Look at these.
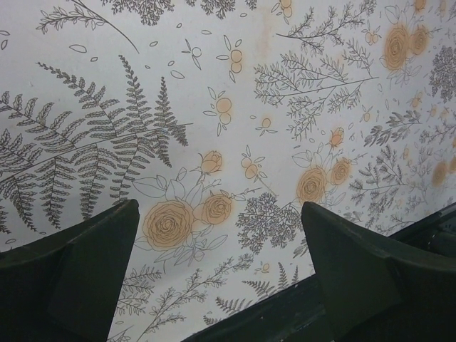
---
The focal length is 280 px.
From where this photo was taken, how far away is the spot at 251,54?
210 millimeters
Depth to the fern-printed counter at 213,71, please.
199 millimeters
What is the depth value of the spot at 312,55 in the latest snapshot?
238 millimeters
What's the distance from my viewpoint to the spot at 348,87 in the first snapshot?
268 millimeters
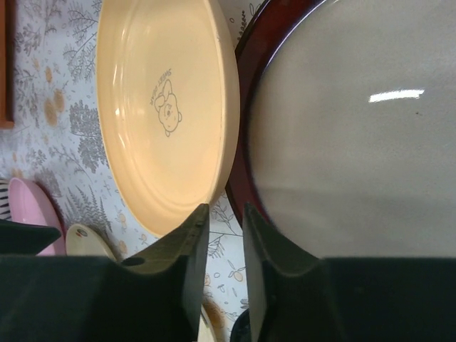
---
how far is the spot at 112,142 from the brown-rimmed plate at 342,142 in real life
217 millimeters
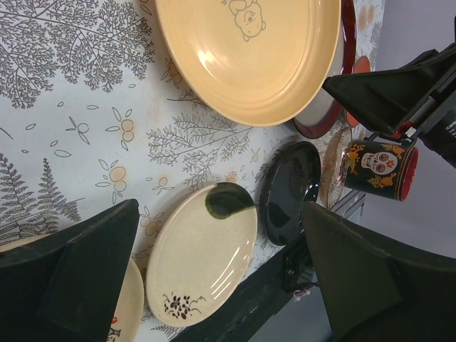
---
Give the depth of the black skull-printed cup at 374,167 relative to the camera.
507 millimeters
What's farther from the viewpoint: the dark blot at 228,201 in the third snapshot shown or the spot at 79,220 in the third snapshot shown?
the dark blot at 228,201 in the third snapshot shown
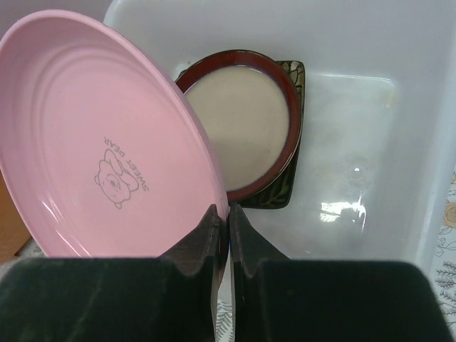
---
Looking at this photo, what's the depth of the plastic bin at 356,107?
338 millimeters
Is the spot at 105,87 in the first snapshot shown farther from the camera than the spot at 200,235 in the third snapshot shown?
no
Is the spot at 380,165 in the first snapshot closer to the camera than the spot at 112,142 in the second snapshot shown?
no
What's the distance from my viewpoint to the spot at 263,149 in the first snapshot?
237 millimeters
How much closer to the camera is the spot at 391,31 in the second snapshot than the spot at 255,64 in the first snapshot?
84 millimeters
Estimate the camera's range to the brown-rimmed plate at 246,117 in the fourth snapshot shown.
351 millimeters
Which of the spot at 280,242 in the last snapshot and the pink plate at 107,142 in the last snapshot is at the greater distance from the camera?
the spot at 280,242 in the last snapshot
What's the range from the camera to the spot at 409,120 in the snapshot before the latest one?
268 millimeters
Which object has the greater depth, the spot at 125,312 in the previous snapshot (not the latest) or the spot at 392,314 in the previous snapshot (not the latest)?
the spot at 125,312 in the previous snapshot (not the latest)
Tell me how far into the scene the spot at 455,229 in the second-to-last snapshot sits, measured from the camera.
600 millimeters
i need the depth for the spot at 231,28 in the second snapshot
187 millimeters
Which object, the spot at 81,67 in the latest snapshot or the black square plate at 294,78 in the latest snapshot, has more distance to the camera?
the black square plate at 294,78 in the latest snapshot
